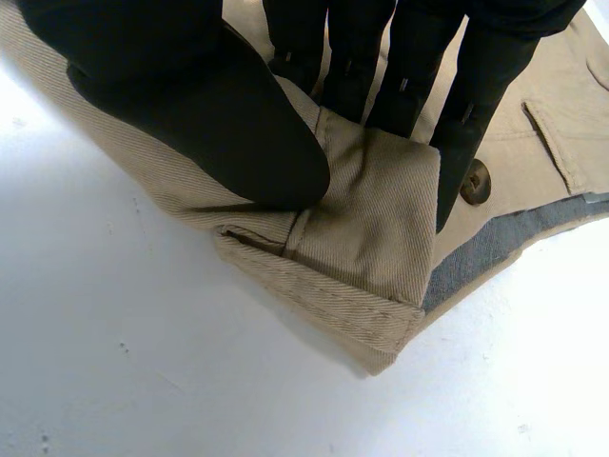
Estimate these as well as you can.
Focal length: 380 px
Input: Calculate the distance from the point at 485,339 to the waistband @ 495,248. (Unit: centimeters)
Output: 4.0 cm
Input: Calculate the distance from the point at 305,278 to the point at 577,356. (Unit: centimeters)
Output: 13.8 cm
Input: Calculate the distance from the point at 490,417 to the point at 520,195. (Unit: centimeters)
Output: 10.5 cm
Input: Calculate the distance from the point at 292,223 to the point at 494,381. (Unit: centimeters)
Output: 9.8 cm
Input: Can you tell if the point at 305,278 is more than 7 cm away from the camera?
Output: yes
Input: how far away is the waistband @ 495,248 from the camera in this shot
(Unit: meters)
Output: 0.160 m
